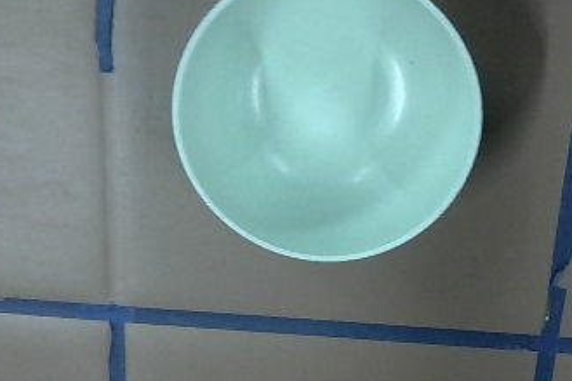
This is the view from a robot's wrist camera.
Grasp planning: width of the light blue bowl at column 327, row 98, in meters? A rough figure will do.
Probably around 0.13 meters.
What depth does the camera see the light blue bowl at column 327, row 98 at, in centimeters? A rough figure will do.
Around 40 centimeters.
